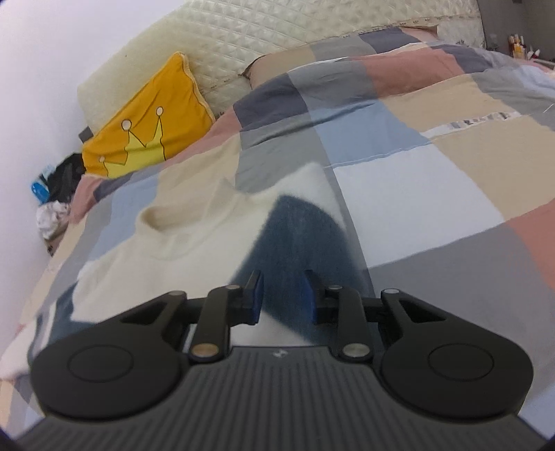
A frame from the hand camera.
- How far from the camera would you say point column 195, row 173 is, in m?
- Around 0.566 meters.
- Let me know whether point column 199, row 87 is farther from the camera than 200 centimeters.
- No.
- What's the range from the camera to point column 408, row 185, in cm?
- Around 28.9 centimeters.
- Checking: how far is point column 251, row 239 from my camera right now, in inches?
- Around 10.9 inches.
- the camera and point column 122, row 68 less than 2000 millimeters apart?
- Yes.
